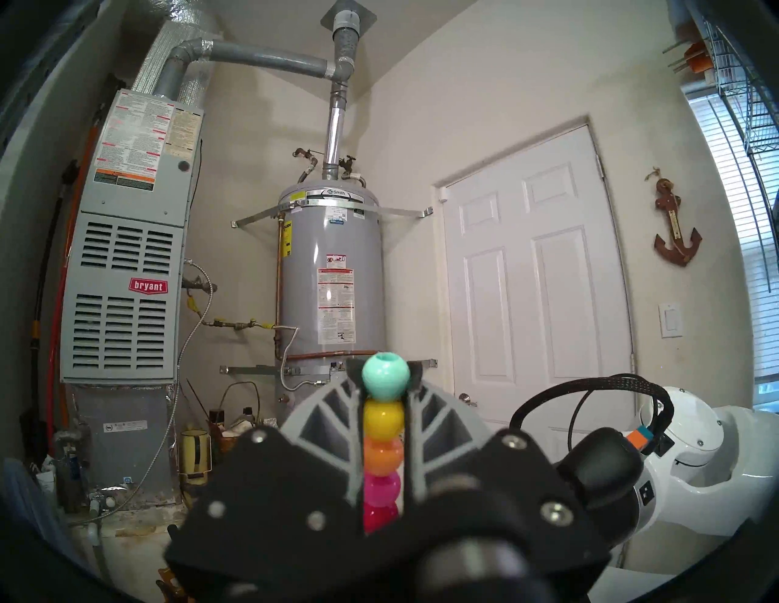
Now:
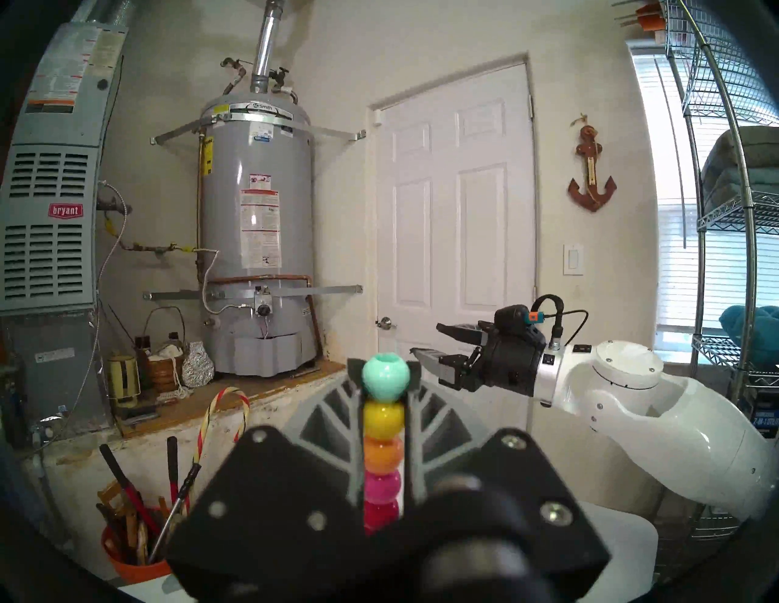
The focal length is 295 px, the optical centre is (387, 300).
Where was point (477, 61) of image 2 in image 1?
[538, 130]
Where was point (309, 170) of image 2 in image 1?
[379, 248]
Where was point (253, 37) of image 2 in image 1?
[321, 128]
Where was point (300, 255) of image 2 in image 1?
[373, 331]
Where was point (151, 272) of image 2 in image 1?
[229, 347]
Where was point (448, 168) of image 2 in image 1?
[521, 236]
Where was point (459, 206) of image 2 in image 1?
[537, 273]
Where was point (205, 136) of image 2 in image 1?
[284, 220]
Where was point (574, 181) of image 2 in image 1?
[658, 237]
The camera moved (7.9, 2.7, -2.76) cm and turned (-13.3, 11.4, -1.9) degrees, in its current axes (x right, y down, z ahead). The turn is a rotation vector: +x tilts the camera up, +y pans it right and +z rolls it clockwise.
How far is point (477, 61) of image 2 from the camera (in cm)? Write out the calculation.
Same point in image 1: (538, 130)
Lens distortion: too large to triangulate
Estimated depth: about 116.4 cm
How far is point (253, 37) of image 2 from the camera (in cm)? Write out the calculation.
Same point in image 1: (321, 128)
Lens distortion: too large to triangulate
Estimated depth: about 178.7 cm
